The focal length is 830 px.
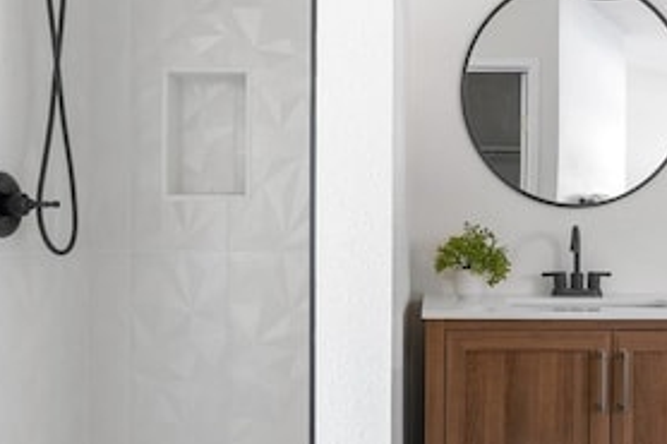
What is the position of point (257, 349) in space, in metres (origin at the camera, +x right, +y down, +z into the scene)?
(-0.17, 0.29, 1.94)

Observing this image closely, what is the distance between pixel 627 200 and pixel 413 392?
0.90 m

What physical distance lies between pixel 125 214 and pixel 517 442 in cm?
109

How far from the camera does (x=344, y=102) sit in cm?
121

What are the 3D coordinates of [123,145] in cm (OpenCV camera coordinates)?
(-47, -17, 198)

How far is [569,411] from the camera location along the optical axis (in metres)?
2.03

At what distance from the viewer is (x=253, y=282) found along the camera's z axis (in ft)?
6.37

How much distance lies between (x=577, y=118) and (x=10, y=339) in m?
1.70

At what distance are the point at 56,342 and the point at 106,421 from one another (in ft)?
0.70

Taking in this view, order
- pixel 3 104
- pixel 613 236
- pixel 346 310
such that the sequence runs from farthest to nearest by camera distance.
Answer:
pixel 613 236 → pixel 3 104 → pixel 346 310

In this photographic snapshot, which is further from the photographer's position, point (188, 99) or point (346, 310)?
point (188, 99)

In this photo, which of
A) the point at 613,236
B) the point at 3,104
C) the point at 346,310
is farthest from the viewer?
the point at 613,236

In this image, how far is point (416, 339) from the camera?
2512mm

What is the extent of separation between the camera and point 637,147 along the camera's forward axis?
253 centimetres

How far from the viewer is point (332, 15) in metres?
1.21

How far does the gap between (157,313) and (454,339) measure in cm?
71

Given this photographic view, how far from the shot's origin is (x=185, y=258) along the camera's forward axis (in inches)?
77.6

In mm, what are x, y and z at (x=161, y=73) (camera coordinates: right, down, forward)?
(-377, -333, 1958)

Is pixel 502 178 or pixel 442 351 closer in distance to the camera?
pixel 442 351

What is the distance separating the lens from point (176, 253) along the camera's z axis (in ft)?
6.49

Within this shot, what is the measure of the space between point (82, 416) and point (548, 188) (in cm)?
147

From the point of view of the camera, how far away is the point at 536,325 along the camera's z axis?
2.04 m

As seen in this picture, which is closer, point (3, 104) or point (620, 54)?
point (3, 104)
